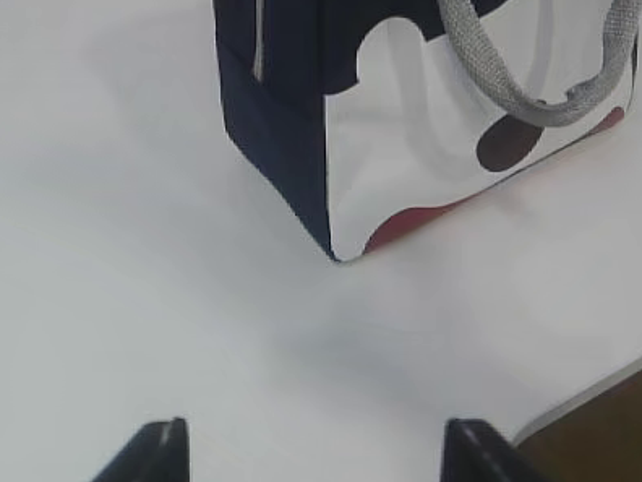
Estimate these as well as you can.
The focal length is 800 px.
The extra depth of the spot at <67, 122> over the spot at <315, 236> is 4.0 inches.
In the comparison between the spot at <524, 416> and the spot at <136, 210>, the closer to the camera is the spot at <524, 416>.
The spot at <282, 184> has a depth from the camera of 18.6 inches.
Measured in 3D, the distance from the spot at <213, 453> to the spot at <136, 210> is 7.1 inches.
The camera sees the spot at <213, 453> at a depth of 15.0 inches.
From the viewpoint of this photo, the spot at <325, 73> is 14.6 inches away.
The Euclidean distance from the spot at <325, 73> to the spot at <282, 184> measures 4.4 inches.
